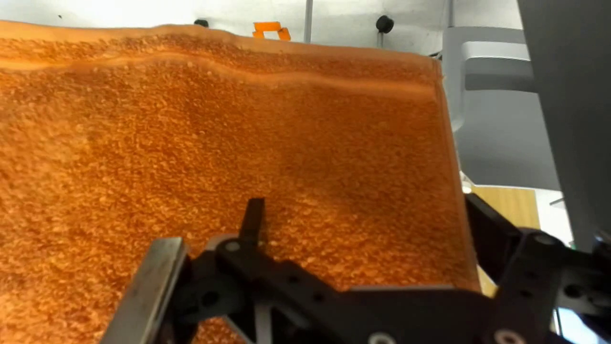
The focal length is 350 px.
Q: Give the depth of the surface at (392,298) relative to the camera. Use centimeters.
A: ~9.2 centimeters
Q: Give the depth of the surface at (472,327) relative to the camera. Use centimeters.
A: ~8.6 centimeters
Q: Give the depth of the surface at (512,314) relative to the camera. Use centimeters.
A: ~8.0 centimeters
